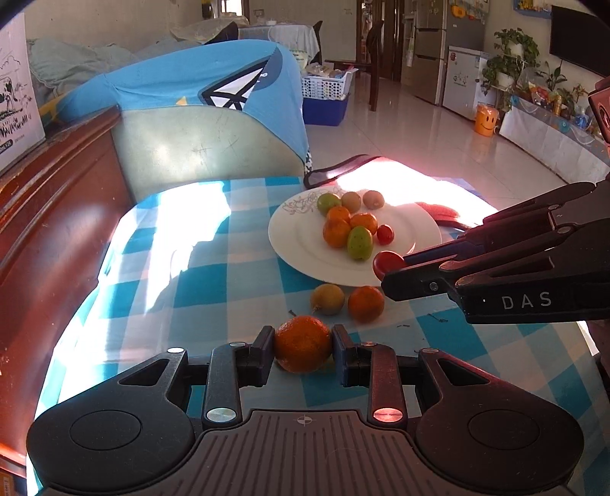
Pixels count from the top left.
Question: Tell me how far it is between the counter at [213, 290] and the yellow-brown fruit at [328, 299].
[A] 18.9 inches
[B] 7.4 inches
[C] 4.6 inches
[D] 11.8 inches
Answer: [C] 4.6 inches

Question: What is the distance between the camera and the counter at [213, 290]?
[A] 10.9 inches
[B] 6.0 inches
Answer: [A] 10.9 inches

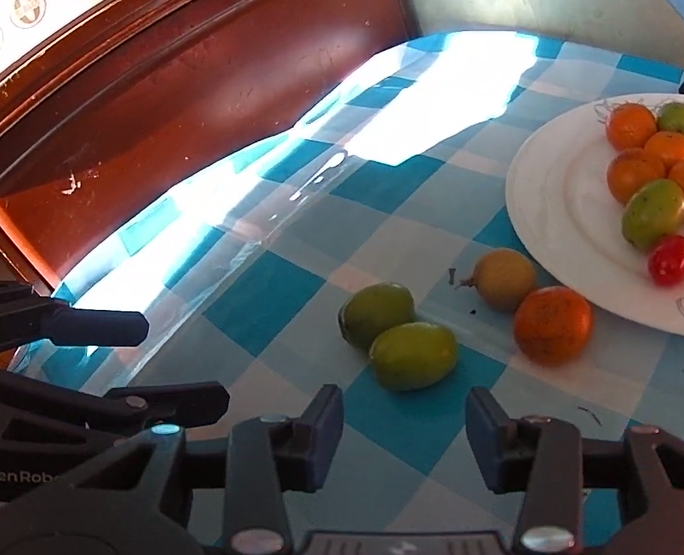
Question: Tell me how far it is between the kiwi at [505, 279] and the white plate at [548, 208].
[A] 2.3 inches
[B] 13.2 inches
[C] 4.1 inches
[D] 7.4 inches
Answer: [A] 2.3 inches

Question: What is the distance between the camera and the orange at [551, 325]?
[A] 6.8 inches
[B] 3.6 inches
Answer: [A] 6.8 inches

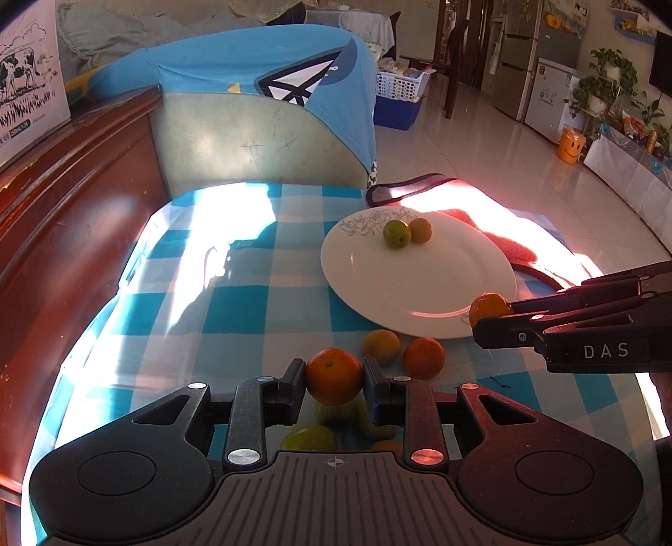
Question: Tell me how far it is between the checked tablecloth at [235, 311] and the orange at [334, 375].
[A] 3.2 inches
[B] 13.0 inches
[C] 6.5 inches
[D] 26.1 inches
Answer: [C] 6.5 inches

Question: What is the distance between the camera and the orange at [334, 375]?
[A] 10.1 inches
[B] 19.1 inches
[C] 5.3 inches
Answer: [C] 5.3 inches

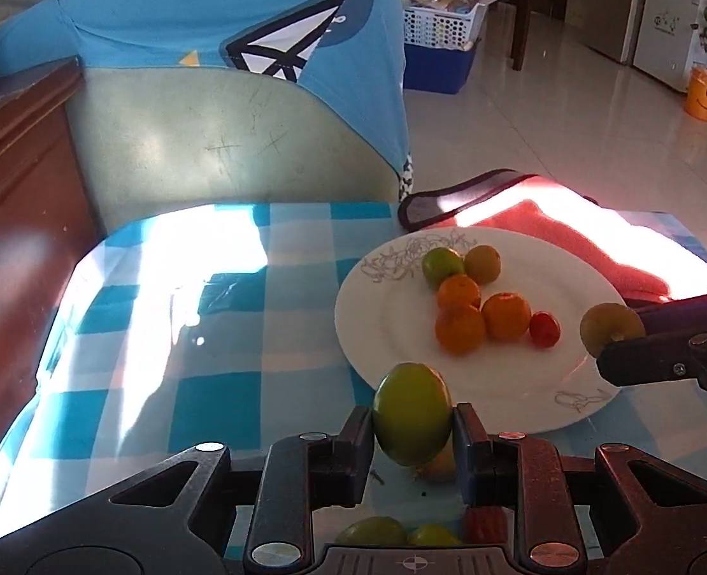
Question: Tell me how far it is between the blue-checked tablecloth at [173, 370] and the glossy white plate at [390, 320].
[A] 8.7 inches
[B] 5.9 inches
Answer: [B] 5.9 inches

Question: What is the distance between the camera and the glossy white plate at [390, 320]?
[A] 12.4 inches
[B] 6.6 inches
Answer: [A] 12.4 inches

